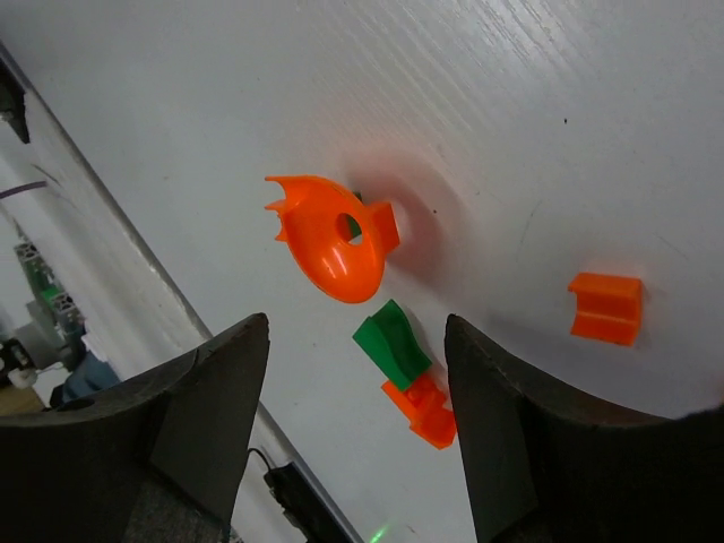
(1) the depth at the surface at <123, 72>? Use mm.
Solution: Approx. 256 mm.
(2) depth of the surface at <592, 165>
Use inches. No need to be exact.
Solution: Approx. 4 in.
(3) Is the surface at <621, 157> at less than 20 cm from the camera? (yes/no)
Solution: Yes.
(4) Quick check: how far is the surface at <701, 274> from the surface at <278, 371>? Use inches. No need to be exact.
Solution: Approx. 10 in.
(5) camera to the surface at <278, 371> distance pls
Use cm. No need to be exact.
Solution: Approx. 30 cm.
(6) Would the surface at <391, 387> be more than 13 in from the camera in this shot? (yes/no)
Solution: No.
